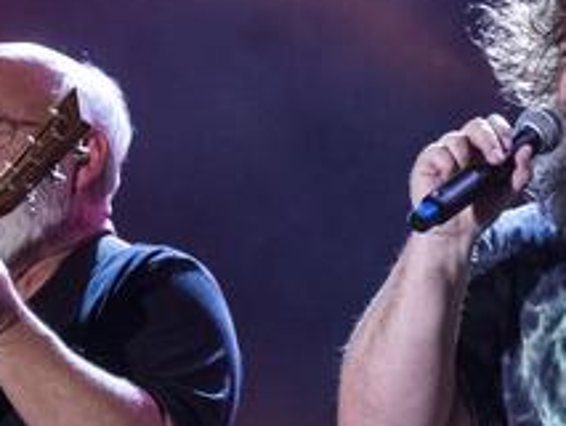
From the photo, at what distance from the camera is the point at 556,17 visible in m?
6.50

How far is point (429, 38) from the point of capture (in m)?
13.5

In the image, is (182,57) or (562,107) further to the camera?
(182,57)

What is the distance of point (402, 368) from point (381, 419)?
0.14 meters

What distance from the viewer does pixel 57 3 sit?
13281mm

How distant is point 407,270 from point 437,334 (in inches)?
4.5

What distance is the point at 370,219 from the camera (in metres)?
13.6

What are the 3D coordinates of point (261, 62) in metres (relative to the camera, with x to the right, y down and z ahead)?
(-0.08, -0.56, 13.52)

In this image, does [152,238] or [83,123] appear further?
[152,238]

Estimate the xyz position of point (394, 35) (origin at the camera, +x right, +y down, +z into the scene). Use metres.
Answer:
(0.41, -0.66, 13.48)

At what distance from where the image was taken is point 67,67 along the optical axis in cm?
782

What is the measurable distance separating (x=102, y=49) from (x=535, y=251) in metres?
7.14

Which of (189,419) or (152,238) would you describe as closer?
(189,419)

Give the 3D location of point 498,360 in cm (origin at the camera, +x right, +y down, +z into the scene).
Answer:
(37, 25, 623)

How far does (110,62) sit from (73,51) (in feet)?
0.61

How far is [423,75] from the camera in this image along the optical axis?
13.5 metres

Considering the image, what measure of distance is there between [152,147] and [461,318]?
734cm

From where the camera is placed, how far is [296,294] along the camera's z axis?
13.6m

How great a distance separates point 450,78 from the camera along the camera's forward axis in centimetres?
1346

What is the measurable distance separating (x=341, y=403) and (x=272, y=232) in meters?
7.33

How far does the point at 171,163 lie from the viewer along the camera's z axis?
13.5 m
